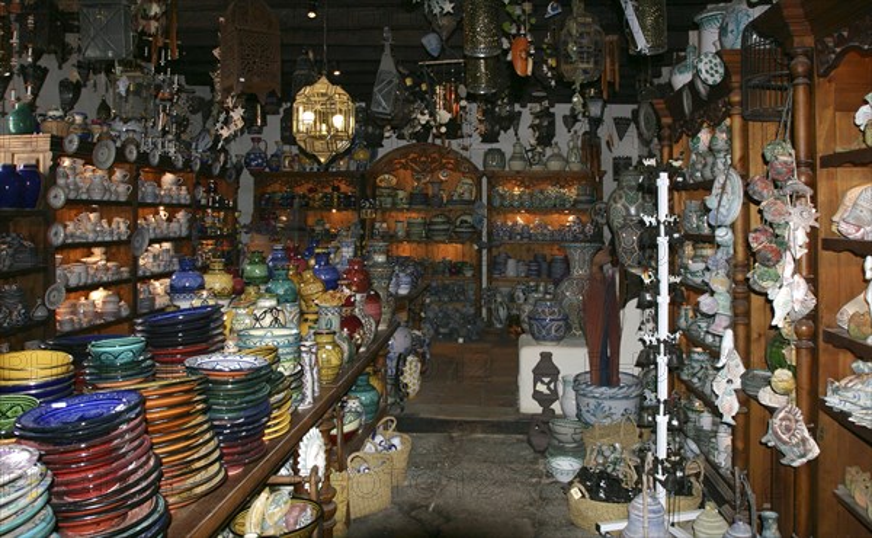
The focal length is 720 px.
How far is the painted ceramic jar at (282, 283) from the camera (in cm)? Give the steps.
Edges: (282, 267), (282, 303)
Physical size ≈ 14.6 cm
Apparent size = 303 - 267 = 36 px
Depth = focal length × physical size / apparent size = 720 × 14.6 / 36 = 292.0 cm
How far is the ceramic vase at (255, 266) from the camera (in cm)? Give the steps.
Edges: (256, 250), (256, 285)
Physical size ≈ 14.7 cm
Apparent size = 285 - 250 = 35 px
Depth = focal length × physical size / apparent size = 720 × 14.7 / 35 = 302.4 cm
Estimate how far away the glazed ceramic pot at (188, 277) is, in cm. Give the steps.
Edges: (187, 256), (187, 293)
Physical size ≈ 14.3 cm
Apparent size = 293 - 256 = 37 px
Depth = focal length × physical size / apparent size = 720 × 14.3 / 37 = 278.3 cm
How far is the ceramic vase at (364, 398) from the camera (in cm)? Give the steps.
Edges: (356, 379), (377, 415)
Physical size ≈ 23.3 cm
Apparent size = √((377 - 356)² + (415 - 379)²) = 42 px
Depth = focal length × physical size / apparent size = 720 × 23.3 / 42 = 399.4 cm
